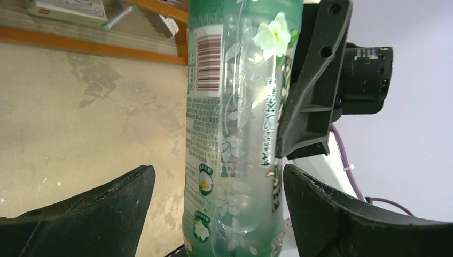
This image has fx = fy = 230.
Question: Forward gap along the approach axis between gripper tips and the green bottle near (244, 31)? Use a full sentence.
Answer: Ignoring sideways offset, the green bottle near (244, 31) is ahead of the fingertips along the gripper's axis by 2.4cm.

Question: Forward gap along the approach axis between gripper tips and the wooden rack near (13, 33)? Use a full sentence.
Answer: Ignoring sideways offset, the wooden rack near (13, 33) is ahead of the fingertips along the gripper's axis by 26.0cm.

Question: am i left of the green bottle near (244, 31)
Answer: yes

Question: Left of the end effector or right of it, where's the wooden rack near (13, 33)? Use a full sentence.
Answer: Relative to the end effector, the wooden rack near (13, 33) falls on the left.

